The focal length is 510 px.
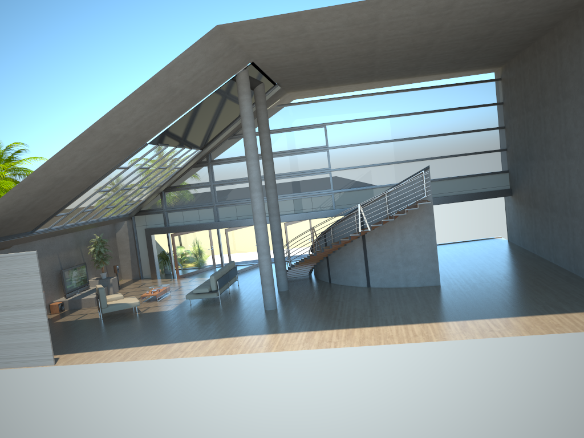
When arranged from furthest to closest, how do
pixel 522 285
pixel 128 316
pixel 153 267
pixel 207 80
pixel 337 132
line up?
pixel 153 267 → pixel 337 132 → pixel 128 316 → pixel 522 285 → pixel 207 80

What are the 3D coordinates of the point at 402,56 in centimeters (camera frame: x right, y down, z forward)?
(349, -511, 1593)

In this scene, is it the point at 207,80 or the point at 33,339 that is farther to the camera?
the point at 207,80

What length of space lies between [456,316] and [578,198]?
5275 millimetres

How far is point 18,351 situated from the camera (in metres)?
12.1

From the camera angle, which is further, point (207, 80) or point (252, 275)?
point (252, 275)

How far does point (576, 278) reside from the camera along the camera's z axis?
47.1ft

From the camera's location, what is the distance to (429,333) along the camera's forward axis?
11.1 metres

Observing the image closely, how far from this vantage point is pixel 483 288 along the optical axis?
1436cm

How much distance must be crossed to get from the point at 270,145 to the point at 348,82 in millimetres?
4861

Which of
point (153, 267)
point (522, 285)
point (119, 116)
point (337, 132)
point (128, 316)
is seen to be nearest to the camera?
point (119, 116)

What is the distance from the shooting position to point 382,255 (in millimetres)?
15726

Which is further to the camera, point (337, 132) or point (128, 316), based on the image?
point (337, 132)

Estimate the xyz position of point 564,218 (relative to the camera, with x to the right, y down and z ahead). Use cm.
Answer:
(818, -3, 1515)

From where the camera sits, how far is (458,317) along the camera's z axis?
12.0 m

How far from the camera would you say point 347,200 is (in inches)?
811

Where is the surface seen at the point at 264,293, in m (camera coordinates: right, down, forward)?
(-0.79, 2.17, 14.76)

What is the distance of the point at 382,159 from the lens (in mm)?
20443

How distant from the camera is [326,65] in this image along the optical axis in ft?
52.1

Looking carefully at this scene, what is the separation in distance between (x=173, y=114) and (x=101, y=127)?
107 inches

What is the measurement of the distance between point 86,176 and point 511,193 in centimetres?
1588

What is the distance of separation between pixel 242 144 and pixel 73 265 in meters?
8.17

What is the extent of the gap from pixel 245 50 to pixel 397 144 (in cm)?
933
